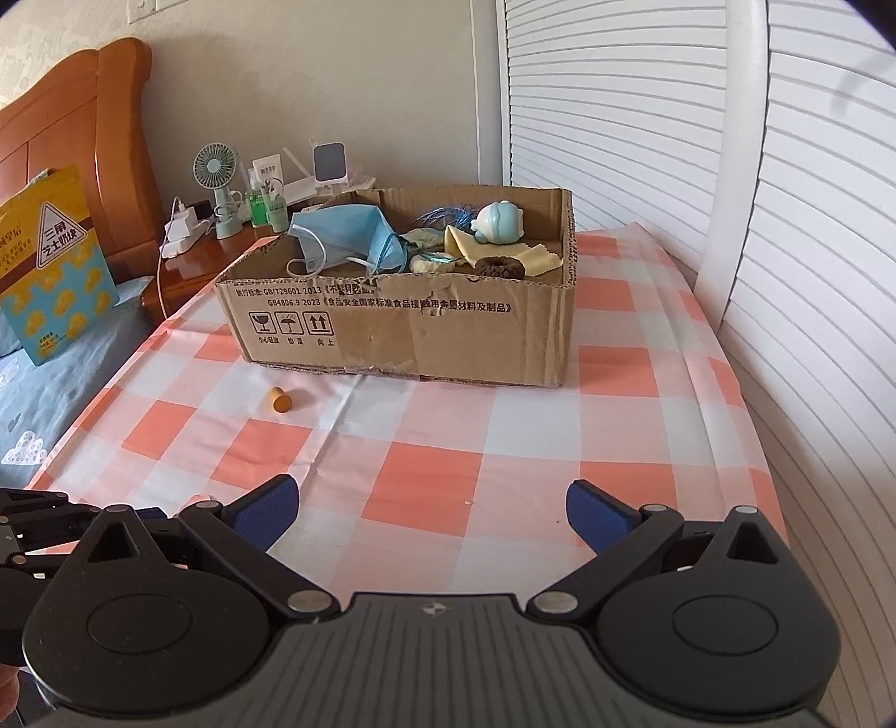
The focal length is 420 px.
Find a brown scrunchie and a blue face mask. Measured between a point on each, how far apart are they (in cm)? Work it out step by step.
Brown scrunchie: at (502, 266), depth ≈ 34.3 cm
Blue face mask: at (356, 233), depth ≈ 38.8 cm
Difference in the image plane ≈ 14.3 cm
Depth difference = 38.8 - 34.3 = 4.5 cm
Straight-line distance = √(difference in the image plane² + depth difference²) = √(14.3² + 4.5²) = 15.0 cm
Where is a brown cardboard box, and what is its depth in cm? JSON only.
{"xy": [465, 327], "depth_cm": 24.8}
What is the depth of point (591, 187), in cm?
60.3
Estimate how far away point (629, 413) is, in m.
0.245
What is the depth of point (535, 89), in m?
0.678
